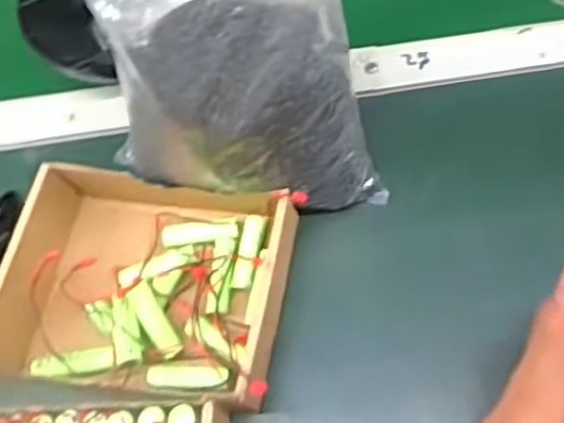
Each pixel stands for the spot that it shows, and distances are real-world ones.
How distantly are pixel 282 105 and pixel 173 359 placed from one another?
0.587ft

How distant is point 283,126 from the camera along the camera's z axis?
404 millimetres

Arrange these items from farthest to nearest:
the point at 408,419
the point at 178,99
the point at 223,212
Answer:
the point at 223,212 → the point at 408,419 → the point at 178,99

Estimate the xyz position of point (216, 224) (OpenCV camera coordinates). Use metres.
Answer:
(-0.043, 0.007, 0.492)

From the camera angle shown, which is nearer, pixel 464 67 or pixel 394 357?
pixel 394 357

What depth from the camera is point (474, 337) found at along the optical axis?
47.8 centimetres

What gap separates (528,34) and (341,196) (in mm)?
210

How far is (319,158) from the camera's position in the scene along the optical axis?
43.6 cm

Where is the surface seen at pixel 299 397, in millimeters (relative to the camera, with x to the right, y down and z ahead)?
(13, 115, 459)

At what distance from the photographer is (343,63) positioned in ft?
1.344

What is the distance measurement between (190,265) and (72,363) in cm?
8.8

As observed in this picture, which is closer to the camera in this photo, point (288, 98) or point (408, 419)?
point (288, 98)

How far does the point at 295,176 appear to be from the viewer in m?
0.440

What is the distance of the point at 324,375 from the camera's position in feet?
1.537

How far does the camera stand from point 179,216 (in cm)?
49.9

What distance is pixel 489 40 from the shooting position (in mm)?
531

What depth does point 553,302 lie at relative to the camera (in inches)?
12.51

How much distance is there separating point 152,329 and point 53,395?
0.066m

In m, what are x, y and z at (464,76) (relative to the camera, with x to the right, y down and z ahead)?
(0.142, -0.105, 0.524)

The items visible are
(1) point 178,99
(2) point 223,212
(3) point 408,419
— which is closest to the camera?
(1) point 178,99

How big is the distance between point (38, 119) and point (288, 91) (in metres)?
0.239

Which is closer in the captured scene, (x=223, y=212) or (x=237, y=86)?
(x=237, y=86)

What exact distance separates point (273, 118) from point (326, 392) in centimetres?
18.1
